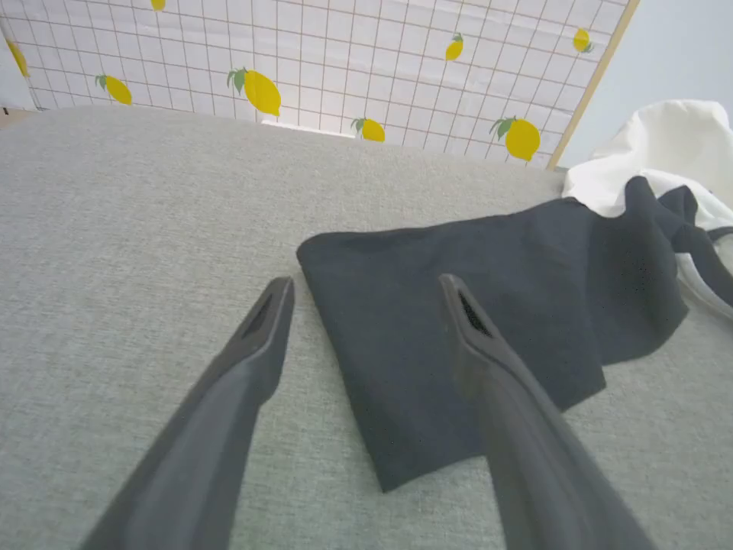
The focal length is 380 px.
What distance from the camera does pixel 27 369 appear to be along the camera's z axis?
14.6cm

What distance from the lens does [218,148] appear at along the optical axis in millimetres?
298

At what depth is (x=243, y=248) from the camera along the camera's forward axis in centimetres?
21.1

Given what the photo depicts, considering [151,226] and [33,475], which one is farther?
[151,226]

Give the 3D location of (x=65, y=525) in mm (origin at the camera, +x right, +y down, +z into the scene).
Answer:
(-96, 81, 113)

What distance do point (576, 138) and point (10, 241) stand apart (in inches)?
46.51

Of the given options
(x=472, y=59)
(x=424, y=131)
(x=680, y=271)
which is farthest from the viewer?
(x=424, y=131)

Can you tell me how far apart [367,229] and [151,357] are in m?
0.140

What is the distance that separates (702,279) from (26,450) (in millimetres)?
354

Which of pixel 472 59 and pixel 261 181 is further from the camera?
pixel 472 59

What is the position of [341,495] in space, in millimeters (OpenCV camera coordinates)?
(-9, 78, 133)

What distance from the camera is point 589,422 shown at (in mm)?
167

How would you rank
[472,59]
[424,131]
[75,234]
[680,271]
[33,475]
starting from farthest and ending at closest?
[424,131] → [472,59] → [680,271] → [75,234] → [33,475]

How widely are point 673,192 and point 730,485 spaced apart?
0.192 meters

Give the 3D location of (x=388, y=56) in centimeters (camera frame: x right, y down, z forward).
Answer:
(4.4, -44.6, 74.4)

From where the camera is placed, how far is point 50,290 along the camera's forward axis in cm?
17.5

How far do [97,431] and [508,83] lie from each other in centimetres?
87.4

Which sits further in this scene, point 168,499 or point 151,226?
point 151,226

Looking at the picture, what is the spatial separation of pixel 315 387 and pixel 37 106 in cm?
114.0

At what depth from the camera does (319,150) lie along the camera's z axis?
322mm

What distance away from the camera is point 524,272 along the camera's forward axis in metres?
0.218

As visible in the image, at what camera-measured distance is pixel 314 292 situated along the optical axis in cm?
19.0

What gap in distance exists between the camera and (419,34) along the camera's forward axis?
0.715 metres
